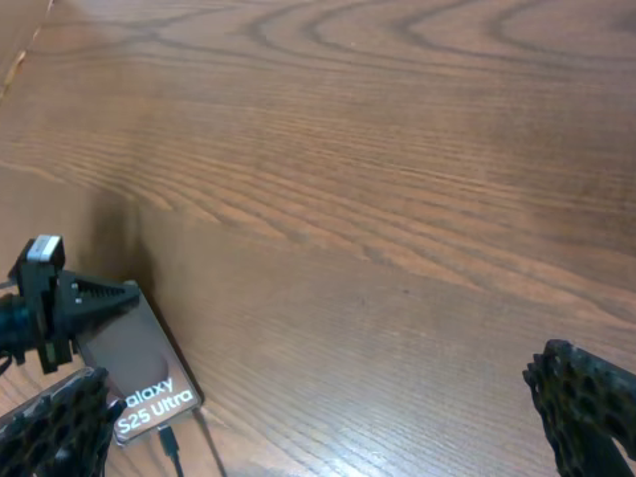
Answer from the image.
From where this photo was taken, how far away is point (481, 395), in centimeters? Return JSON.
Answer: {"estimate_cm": 31}
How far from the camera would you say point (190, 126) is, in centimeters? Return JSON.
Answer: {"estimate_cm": 52}
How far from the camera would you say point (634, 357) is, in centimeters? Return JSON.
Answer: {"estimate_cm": 29}
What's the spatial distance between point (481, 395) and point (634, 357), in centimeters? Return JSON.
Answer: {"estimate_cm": 10}
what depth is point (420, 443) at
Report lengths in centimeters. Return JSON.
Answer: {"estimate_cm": 32}
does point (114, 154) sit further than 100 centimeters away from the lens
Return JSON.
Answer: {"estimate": false}
